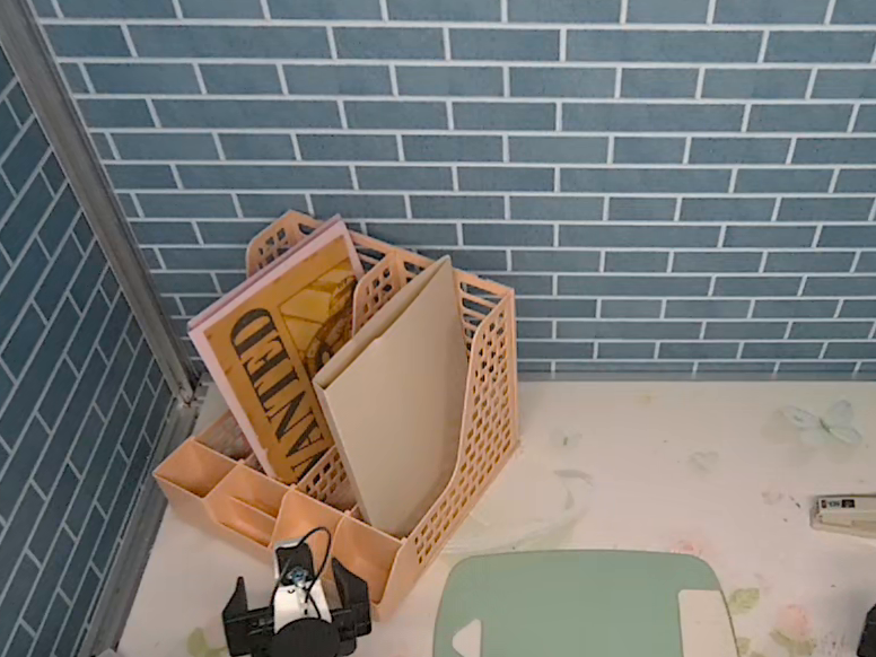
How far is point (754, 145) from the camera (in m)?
0.986
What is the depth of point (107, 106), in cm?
94.7
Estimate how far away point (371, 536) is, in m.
0.949
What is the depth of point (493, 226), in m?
1.068
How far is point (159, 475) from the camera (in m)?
1.007
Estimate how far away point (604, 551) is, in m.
1.051
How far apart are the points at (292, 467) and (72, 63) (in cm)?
50.5
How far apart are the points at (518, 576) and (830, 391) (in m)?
0.554
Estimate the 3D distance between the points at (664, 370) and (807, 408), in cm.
21.7
